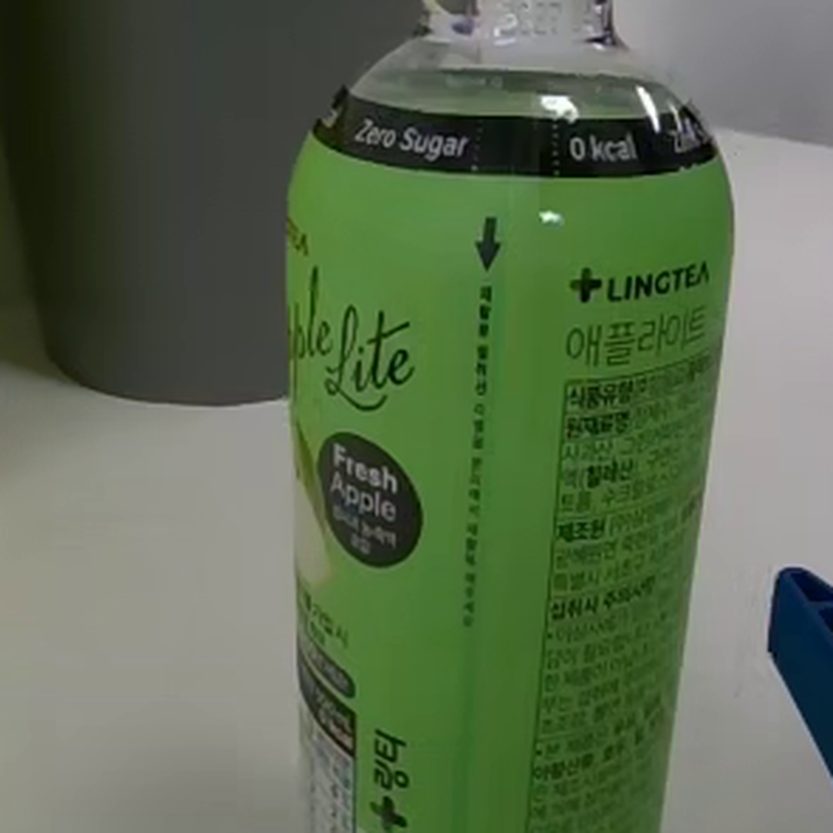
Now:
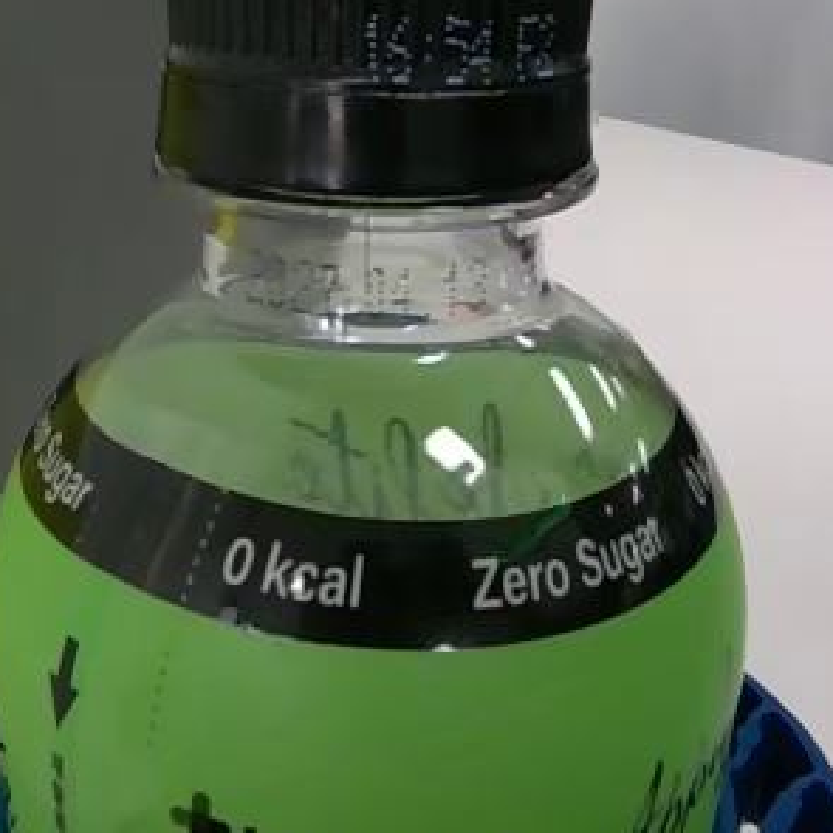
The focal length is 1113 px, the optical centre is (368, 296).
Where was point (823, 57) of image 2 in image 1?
out of view
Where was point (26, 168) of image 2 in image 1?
out of view
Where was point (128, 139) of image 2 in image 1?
out of view
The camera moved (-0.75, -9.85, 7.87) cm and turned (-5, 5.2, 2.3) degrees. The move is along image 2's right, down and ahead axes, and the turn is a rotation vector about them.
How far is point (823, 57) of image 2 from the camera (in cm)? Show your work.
In image 1: out of view, so can't triangulate
Estimated depth: about 139.4 cm
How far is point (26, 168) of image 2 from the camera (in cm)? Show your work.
In image 1: out of view, so can't triangulate
Estimated depth: about 27.8 cm
